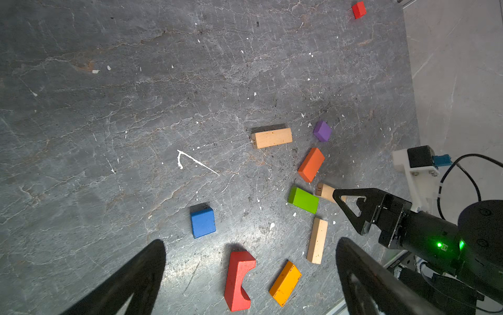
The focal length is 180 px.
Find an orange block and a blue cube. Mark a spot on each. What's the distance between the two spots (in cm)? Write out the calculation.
Orange block: pixel (308, 169), depth ≈ 33.6 cm
Blue cube: pixel (203, 218), depth ≈ 24.2 cm
Offset in the image plane ≈ 18.2 cm
Depth offset = 33.6 - 24.2 = 9.4 cm
Total distance = sqrt(offset in the image plane^2 + depth offset^2) = sqrt(18.2^2 + 9.4^2) = 20.5 cm
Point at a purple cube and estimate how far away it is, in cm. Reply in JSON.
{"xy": [322, 131], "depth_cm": 35.9}
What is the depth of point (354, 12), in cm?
45.7
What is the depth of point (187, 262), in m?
0.24
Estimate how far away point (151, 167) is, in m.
0.23
